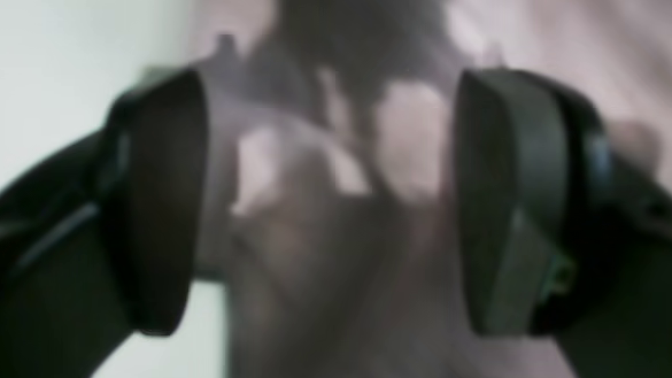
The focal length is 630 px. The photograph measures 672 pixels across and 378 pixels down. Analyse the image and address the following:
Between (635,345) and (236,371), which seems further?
(236,371)

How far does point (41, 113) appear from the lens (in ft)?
0.629

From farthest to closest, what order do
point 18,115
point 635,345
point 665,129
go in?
1. point 18,115
2. point 665,129
3. point 635,345

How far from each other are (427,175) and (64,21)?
12.0 centimetres

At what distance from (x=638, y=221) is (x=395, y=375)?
9.9cm

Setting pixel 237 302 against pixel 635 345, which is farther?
pixel 237 302

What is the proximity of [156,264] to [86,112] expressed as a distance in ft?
0.354

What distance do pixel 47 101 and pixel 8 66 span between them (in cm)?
1.9

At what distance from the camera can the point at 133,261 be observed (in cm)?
8.9

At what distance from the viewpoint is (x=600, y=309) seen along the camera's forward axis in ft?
0.279

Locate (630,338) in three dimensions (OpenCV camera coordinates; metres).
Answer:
(0.037, 0.019, 0.079)

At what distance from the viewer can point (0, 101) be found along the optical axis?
196 millimetres

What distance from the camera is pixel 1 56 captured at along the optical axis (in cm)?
19.6

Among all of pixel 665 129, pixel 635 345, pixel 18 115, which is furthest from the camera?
pixel 18 115

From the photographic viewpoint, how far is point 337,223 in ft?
0.543

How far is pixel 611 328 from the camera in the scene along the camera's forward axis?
83 mm

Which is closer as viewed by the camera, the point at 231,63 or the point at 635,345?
the point at 635,345

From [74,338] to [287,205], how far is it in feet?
0.298

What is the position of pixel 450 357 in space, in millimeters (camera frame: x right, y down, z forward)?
(29, 42, 158)

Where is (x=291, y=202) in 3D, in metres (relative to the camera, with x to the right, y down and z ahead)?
(-0.012, 0.004, 0.169)

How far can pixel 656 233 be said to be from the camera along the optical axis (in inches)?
2.88

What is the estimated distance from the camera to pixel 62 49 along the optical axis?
0.189m

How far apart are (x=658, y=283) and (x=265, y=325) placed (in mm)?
118
